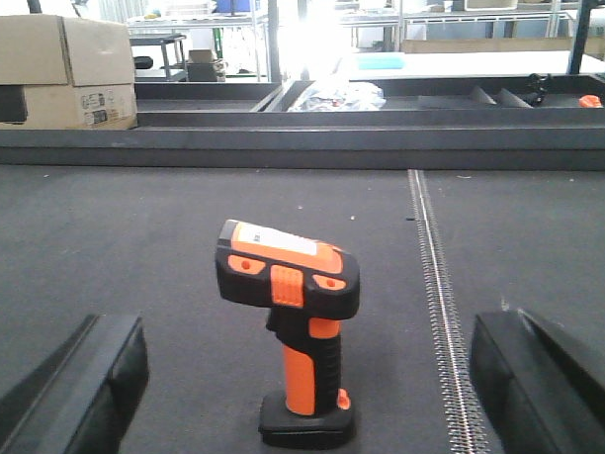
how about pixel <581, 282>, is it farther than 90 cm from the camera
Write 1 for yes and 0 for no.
0

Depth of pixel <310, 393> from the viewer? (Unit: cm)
38.7 cm

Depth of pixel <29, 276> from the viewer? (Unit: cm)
65.1 cm

